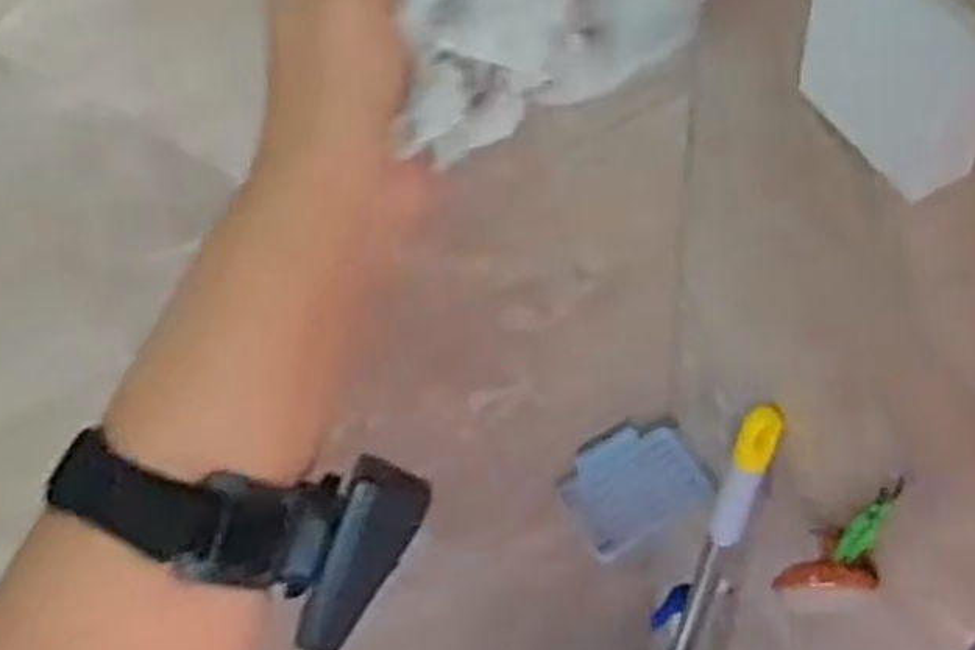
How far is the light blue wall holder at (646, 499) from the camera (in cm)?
103.2
